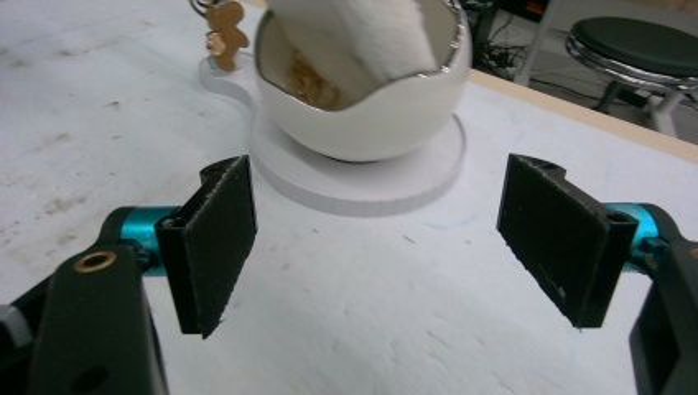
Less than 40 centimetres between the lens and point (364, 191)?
Yes.

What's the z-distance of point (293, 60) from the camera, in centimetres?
Approx. 27.1 centimetres.

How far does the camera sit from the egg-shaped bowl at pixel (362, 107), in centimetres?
Approx. 18.3 centimetres.

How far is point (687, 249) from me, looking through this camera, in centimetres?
Approx. 7.2 centimetres.

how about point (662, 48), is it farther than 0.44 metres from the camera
Yes.

